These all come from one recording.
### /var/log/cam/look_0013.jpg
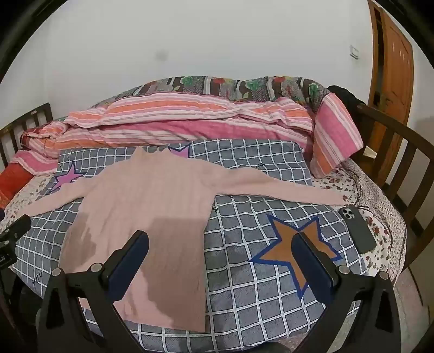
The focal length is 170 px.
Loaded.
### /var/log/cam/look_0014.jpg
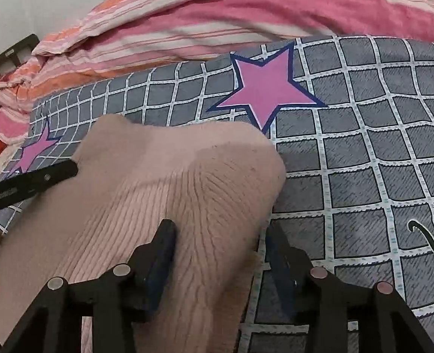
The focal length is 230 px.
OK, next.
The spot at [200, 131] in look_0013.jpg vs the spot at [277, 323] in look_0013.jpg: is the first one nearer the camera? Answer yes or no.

No

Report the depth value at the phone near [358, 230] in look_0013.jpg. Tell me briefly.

The depth is 309 mm.

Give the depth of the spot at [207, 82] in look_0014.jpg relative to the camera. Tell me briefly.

Looks like 283 mm.

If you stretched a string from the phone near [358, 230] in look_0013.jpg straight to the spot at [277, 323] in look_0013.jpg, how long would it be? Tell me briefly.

My estimate is 309 mm.

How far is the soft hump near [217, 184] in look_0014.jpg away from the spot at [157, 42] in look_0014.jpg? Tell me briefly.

I'd say 276 mm.

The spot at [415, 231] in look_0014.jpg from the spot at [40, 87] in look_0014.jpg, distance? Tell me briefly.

It's about 758 mm.

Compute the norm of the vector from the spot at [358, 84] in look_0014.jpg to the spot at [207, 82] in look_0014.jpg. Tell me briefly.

I get 184 mm.

